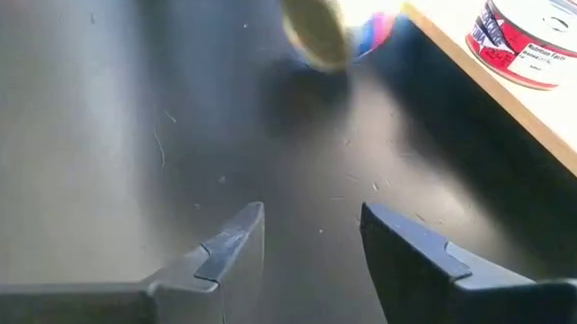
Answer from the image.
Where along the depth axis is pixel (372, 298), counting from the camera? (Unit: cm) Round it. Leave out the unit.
17
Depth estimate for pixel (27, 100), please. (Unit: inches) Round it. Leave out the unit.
8
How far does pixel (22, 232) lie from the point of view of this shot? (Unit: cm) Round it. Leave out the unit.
15
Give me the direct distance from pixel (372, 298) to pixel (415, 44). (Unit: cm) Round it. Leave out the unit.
26
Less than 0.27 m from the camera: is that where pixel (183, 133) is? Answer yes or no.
yes
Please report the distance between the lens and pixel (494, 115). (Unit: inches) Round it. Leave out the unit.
11
